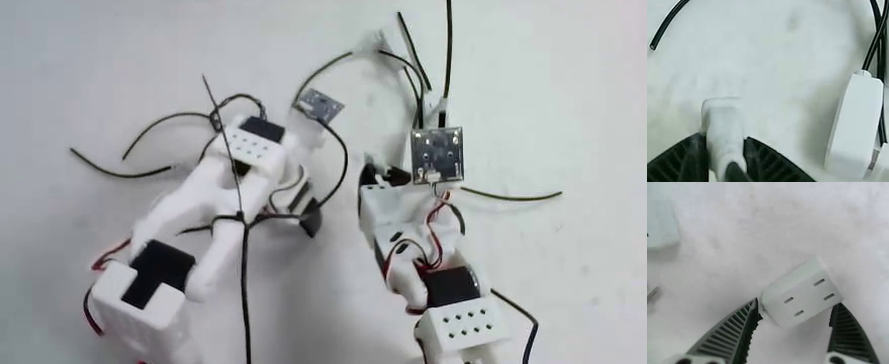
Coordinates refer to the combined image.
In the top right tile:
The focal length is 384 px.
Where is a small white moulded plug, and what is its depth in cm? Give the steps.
Location: (721, 122)
Opposite edges: (706, 146), (743, 140)
Span in pixels = √((743 − 706)² + (146 − 140)²) = 37 px
Actual span ≈ 1.3 cm
Depth = focal length × actual span ÷ span in pixels = 384 × 1.3 ÷ 37 = 13.5 cm
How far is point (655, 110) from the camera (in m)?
0.25
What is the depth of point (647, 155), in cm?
23.7
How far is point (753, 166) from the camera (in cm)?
11.6
